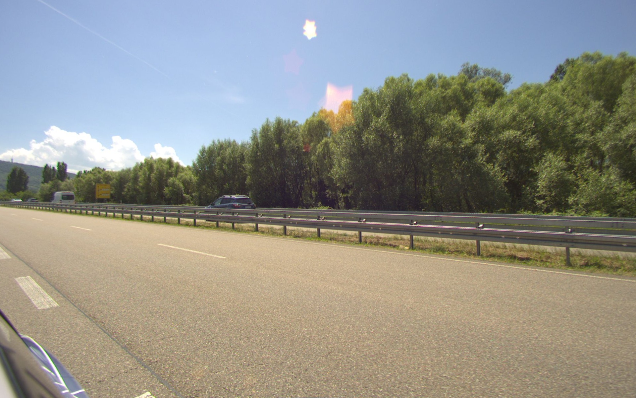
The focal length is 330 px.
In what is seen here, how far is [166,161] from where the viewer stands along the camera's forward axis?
61.8 metres

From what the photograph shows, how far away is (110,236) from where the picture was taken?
1397 cm

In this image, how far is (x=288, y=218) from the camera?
14.8 m

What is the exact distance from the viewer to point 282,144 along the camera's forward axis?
1597 inches

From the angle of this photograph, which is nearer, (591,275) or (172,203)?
(591,275)

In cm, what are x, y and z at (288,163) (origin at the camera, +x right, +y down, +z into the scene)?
(-308, -415, 4135)

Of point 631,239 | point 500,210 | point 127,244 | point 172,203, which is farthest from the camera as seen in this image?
point 172,203

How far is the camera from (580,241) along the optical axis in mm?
7499

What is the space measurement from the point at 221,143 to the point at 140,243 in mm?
43526

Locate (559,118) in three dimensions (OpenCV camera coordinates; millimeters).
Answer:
(18717, -5812, 25084)

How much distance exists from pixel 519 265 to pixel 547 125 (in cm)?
2385

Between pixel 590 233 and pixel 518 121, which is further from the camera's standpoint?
pixel 518 121

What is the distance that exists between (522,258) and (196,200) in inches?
1960

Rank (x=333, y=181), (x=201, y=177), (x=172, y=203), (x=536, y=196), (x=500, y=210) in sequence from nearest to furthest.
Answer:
(x=500, y=210), (x=536, y=196), (x=333, y=181), (x=201, y=177), (x=172, y=203)

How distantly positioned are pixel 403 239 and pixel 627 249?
5781 millimetres

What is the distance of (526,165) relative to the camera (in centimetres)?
2631

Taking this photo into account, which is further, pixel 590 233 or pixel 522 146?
pixel 522 146

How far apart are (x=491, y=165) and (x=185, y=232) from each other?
81.4 ft

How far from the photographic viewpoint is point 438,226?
10.2m

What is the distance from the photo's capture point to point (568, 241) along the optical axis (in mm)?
7627

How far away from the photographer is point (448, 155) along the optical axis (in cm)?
2666

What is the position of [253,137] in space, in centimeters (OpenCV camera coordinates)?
(-793, -781, 4399)

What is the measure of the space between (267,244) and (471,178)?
2017cm
